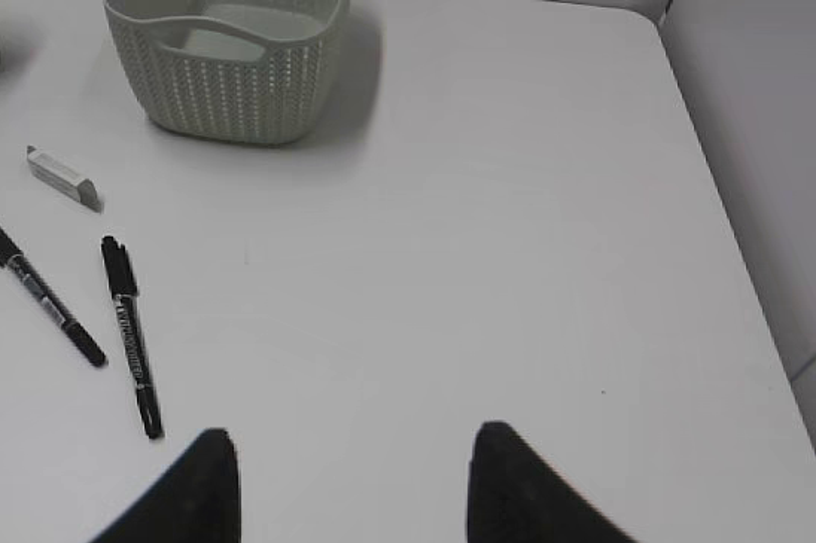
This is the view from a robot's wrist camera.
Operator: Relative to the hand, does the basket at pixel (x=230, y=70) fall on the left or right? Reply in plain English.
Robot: Relative to the end effector, the basket at pixel (x=230, y=70) falls on the left.
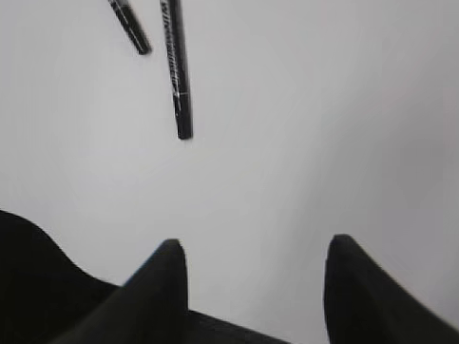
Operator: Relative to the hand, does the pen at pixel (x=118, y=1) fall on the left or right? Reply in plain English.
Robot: Relative to the end effector, the pen at pixel (x=118, y=1) falls on the left.
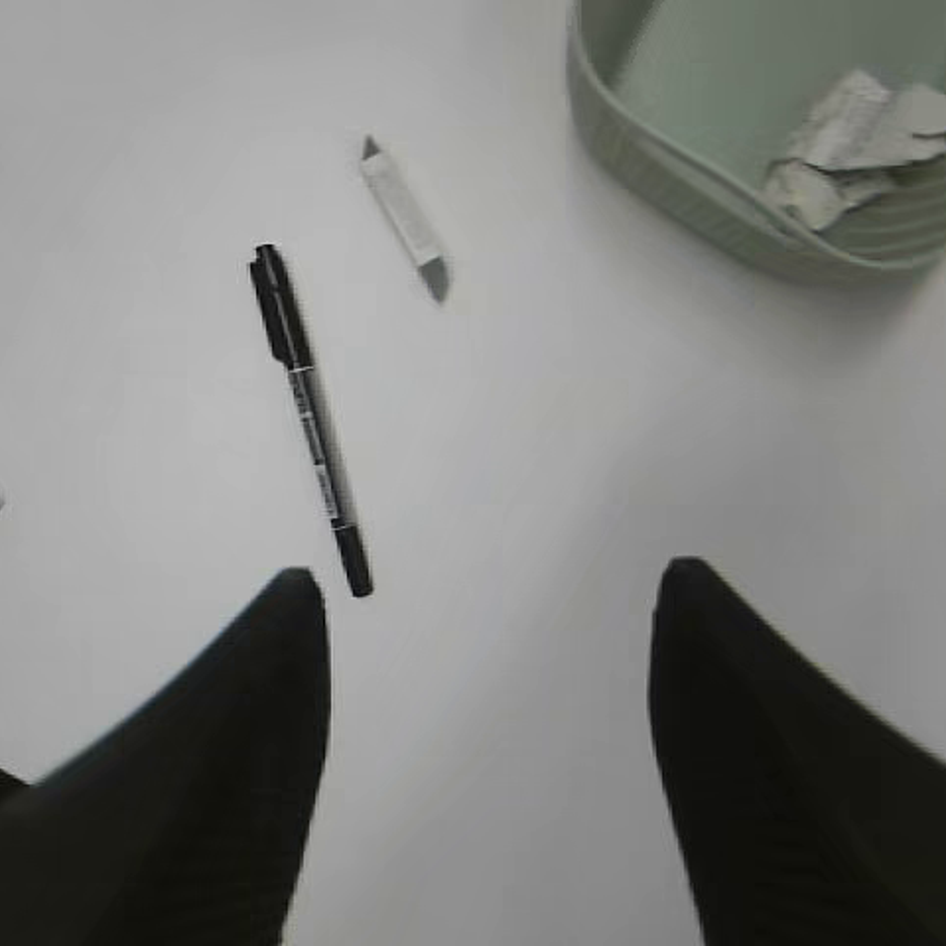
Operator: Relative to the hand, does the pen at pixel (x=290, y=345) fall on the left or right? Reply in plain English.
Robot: Relative to the end effector, the pen at pixel (x=290, y=345) falls on the left.
